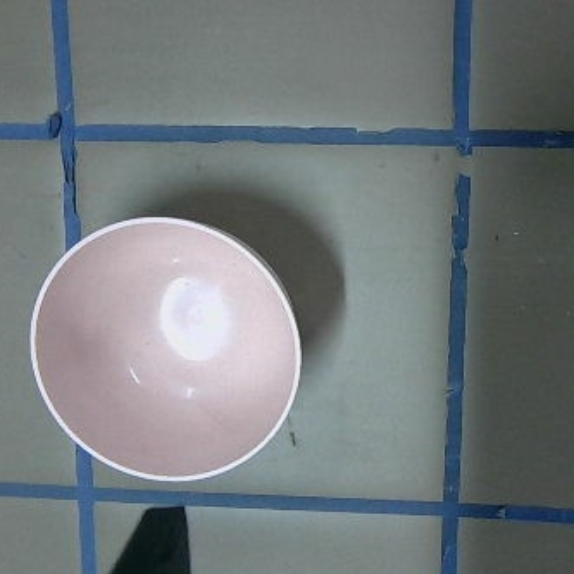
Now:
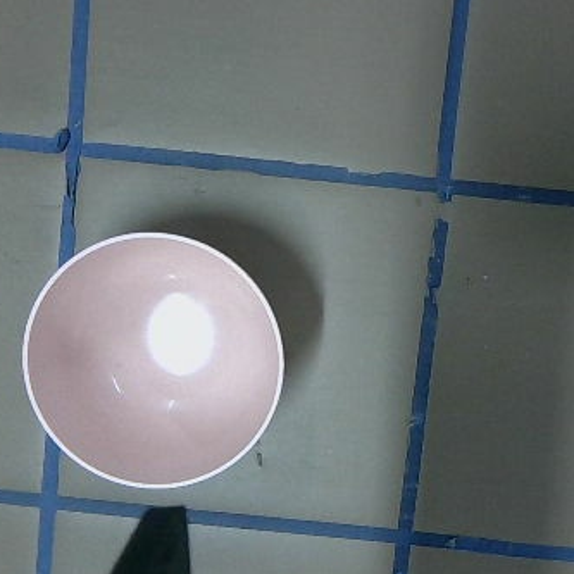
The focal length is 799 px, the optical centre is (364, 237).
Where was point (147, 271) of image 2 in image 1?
[155, 256]
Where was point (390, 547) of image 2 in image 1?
[436, 520]
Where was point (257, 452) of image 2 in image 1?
[289, 432]
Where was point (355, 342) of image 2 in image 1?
[381, 312]
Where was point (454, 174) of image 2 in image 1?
[472, 125]
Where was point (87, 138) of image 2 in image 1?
[79, 121]
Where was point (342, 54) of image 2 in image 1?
[339, 3]
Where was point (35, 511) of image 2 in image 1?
[73, 503]
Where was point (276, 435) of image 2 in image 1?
[307, 413]
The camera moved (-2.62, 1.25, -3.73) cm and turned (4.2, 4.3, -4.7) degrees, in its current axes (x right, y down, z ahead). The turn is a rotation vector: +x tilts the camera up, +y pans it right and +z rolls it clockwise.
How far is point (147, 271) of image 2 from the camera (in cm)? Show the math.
In image 1: (155, 256)
Lens distortion: small
Corrected for the turn = (155, 256) rotated by (-4.2, -4.3, 4.7) degrees = (85, 296)
Disparity in x = 85 - 147 = -62 px
Pixels from centre = 85 - 364 = -279 px
Depth = (focal length · move right - pixels from centre · move ahead) / disparity = (799 · (-2.62) - (-279) · (-3.73)) / (-62) = (-2093.38 - 1040.67) / (-62) = -3134.05 / (-62) = 50.5 cm
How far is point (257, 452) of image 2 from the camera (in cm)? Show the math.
In image 1: (289, 432)
Lens distortion: small
Corrected for the turn = (289, 432) rotated by (-4.2, -4.3, 4.7) degrees = (207, 488)
Disparity in x = 207 - 257 = -50 px
Pixels from centre = 207 - 364 = -157 px
Depth = (focal length · move right - pixels from centre · move ahead) / disparity = (799 · (-2.62) - (-157) · (-3.73)) / (-50) = (-2093.38 - 585.61) / (-50) = -2678.99 / (-50) = 53.6 cm
